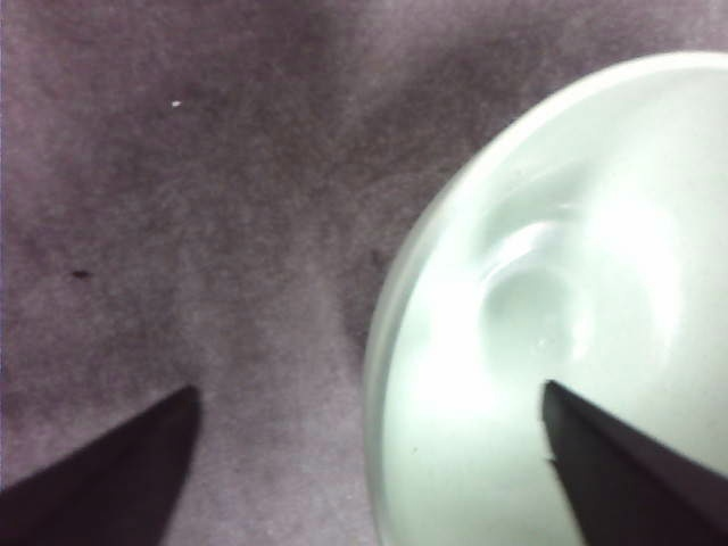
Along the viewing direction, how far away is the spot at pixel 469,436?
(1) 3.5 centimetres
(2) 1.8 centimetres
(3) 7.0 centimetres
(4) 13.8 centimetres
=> 4
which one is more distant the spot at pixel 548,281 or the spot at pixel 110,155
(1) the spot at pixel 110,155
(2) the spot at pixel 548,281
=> 2
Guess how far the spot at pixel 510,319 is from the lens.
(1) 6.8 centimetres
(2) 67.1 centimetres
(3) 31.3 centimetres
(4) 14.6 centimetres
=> 4
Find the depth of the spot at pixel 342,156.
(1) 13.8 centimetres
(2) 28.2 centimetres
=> 1
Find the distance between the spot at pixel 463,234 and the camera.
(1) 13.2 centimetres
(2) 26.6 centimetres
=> 1
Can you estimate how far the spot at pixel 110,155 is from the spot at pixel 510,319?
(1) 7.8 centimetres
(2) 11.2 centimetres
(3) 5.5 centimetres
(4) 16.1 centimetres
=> 2
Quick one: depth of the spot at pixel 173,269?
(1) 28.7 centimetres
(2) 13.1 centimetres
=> 2
